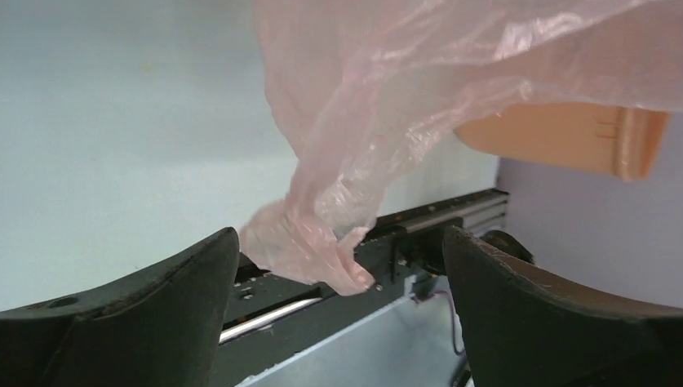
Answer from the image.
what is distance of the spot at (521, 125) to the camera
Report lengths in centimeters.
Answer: 47.7 centimeters
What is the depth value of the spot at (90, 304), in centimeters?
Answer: 7.2 centimeters
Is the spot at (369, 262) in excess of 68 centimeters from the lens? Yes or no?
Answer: no
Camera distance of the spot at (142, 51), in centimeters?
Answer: 25.4 centimeters
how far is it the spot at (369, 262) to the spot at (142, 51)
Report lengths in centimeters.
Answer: 35.4 centimeters
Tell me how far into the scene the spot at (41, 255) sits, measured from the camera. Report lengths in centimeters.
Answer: 23.8 centimeters
